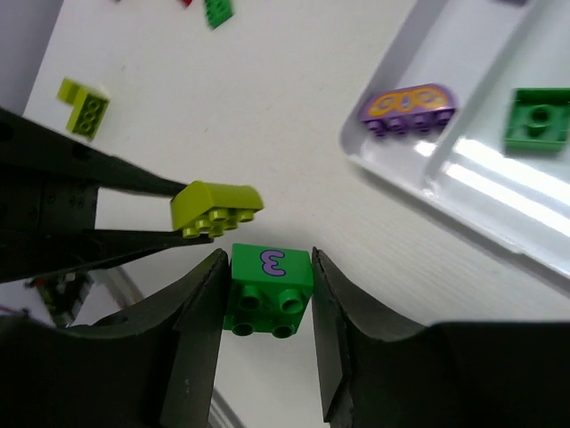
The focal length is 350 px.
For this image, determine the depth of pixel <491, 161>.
Maybe 229mm.
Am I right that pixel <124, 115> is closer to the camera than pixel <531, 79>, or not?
no
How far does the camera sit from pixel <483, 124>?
It's about 234mm away.
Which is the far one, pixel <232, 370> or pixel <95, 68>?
That would be pixel <95, 68>.
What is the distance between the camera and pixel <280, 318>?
Around 136mm.
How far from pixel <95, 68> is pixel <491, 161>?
The distance is about 542mm.
